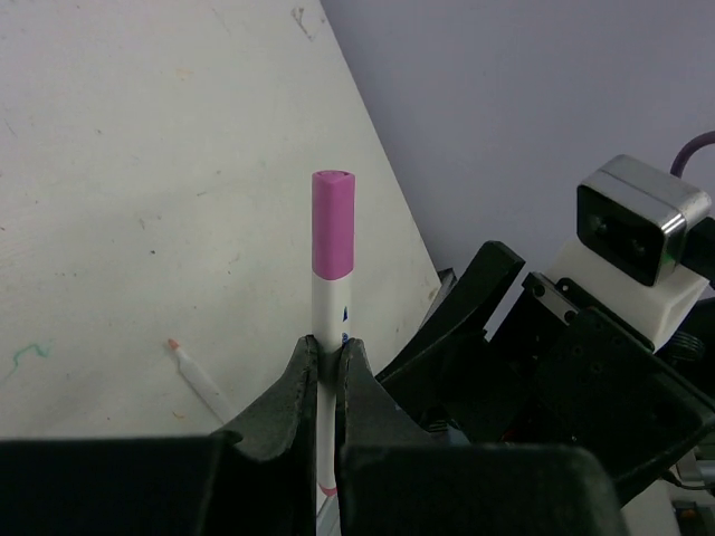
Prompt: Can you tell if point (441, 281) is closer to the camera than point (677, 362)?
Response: No

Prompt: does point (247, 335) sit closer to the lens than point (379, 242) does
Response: Yes

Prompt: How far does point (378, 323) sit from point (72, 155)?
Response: 352 mm

